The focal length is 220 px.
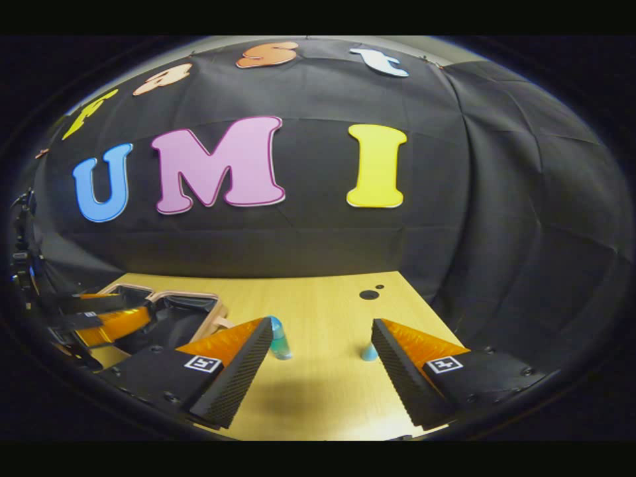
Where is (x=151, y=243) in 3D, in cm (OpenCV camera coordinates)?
(-54.8, 1.4, 54.0)

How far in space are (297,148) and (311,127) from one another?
0.253 ft

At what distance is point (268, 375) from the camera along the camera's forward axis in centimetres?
30.6

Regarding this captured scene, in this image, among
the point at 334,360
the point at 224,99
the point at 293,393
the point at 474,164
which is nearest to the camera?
the point at 293,393

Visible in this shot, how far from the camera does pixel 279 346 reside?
327 millimetres

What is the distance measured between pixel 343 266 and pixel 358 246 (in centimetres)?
9.2

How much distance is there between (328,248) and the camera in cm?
63.2

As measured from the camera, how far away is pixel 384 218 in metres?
0.61

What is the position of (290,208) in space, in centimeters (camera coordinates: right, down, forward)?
(-7.4, -9.2, 56.0)

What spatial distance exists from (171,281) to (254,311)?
0.38 meters

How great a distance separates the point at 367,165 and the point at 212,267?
585mm

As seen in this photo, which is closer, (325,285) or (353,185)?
(353,185)

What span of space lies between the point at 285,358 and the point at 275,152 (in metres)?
0.54

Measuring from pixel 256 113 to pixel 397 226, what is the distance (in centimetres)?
55.4

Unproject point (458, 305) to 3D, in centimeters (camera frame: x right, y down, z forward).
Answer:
(54.8, 29.1, 65.9)

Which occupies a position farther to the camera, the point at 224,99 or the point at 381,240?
the point at 381,240

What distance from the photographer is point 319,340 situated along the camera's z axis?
410 mm

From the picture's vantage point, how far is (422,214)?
2.048 feet

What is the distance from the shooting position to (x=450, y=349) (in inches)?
3.28

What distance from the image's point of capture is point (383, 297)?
0.56 meters

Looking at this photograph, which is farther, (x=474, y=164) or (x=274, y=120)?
(x=474, y=164)

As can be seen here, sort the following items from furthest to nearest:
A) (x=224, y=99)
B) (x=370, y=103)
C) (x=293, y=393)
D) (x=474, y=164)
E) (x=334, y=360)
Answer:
(x=474, y=164), (x=370, y=103), (x=224, y=99), (x=334, y=360), (x=293, y=393)

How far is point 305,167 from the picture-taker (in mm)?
524
